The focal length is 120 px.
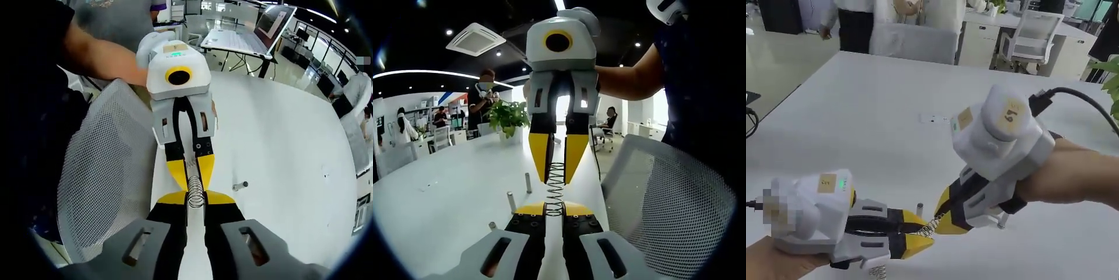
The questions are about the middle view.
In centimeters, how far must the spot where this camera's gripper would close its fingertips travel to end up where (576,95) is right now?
11.3

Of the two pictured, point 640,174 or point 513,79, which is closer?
point 640,174

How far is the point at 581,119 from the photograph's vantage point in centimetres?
11.7

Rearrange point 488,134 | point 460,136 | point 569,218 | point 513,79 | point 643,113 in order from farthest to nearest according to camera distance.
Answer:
point 513,79 > point 643,113 > point 460,136 > point 488,134 > point 569,218

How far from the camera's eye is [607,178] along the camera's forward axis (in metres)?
0.33

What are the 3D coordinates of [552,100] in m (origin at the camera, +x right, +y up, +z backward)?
(-0.005, 0.049, -0.133)

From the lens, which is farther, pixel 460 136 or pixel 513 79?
pixel 513 79

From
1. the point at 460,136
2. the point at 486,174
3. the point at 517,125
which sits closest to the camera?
the point at 486,174

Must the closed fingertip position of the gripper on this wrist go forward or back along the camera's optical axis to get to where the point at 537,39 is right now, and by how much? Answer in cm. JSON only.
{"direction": "back", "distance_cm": 2.9}

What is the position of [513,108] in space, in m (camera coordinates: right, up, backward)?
(-0.297, 0.250, -0.786)

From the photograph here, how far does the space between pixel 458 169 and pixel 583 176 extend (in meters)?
0.54

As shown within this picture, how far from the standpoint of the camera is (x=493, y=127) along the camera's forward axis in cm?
82.8

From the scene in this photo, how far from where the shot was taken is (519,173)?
1.401ft

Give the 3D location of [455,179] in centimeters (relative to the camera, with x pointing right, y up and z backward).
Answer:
(-38.8, -12.9, -34.7)

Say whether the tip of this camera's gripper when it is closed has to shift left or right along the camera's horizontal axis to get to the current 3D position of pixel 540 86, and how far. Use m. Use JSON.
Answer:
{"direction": "left", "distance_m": 0.022}

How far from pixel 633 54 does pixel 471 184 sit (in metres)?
4.65

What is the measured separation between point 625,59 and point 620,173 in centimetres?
470.2

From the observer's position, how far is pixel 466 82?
3.81m

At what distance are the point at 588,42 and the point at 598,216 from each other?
0.29 meters

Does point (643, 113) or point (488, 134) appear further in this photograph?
point (643, 113)

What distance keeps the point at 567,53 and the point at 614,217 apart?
300 millimetres

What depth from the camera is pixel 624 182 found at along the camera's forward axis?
26.2 cm

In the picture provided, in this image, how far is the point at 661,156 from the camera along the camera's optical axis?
0.588 feet

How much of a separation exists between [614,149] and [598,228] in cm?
385.2

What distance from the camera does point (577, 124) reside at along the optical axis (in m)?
0.12

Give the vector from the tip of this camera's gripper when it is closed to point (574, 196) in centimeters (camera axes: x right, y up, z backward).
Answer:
(4.2, -7.3, -18.3)

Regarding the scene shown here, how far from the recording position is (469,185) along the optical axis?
31.9 centimetres
